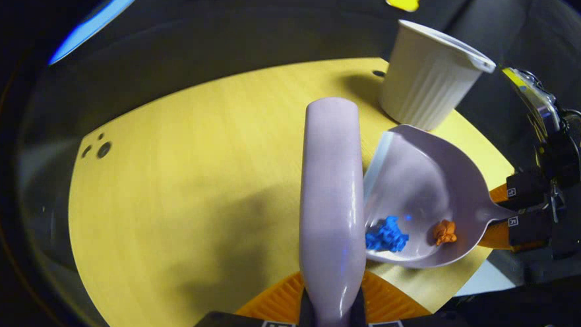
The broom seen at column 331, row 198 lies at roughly 111 millimetres from the camera.
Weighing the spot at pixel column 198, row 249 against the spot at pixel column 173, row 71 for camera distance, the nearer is the spot at pixel column 198, row 249.
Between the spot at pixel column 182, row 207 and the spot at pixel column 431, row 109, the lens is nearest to the spot at pixel column 182, row 207.
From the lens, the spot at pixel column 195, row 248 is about 237 millimetres away.
